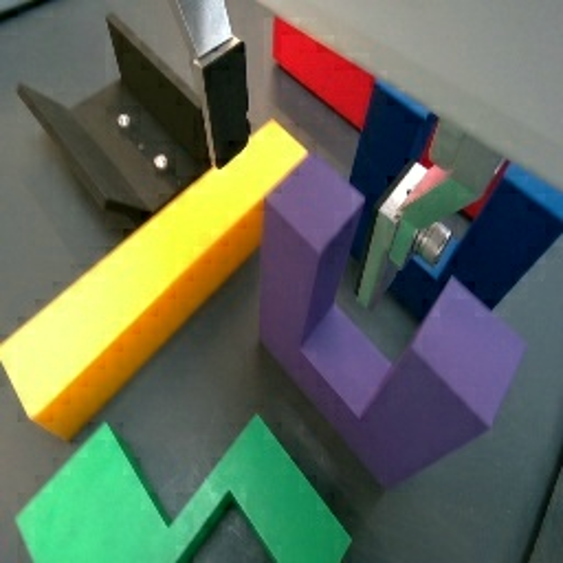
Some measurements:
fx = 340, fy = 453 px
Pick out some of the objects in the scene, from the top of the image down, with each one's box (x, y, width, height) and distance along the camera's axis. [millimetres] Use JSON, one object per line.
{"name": "black metal bracket", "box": [18, 15, 193, 205], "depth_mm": 280}
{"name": "red block", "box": [273, 18, 101, 112], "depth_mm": 302}
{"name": "blue U-shaped block", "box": [350, 81, 213, 238], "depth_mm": 154}
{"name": "yellow rectangular block", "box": [0, 121, 306, 319], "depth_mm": 169}
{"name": "purple U-shaped block", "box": [260, 156, 263, 330], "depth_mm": 110}
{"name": "green zigzag block", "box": [18, 416, 332, 147], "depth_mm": 151}

